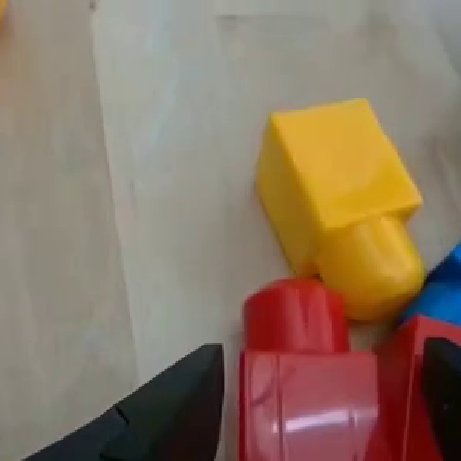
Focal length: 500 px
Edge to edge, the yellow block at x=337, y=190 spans 3.9 centimeters.
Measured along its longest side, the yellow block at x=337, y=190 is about 5.9 centimeters.
